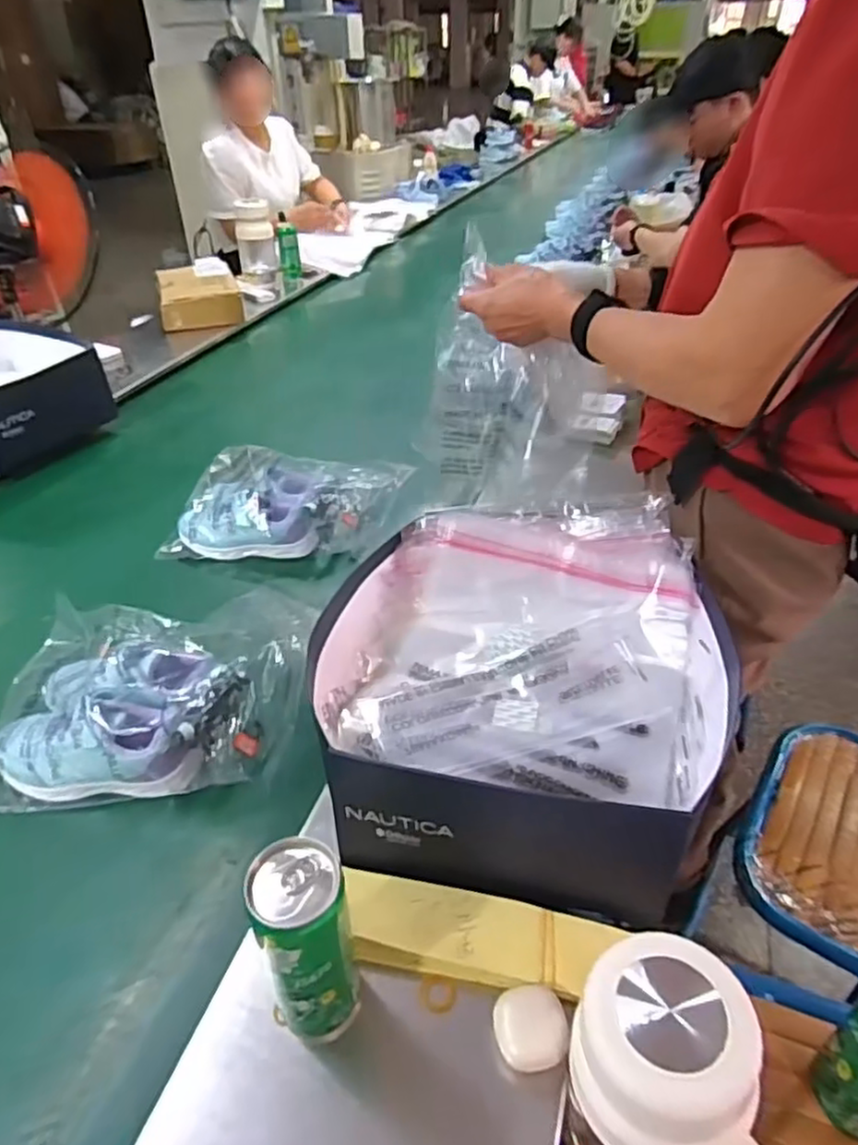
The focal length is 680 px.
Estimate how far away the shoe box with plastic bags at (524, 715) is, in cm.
61.5
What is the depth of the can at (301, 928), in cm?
43.5
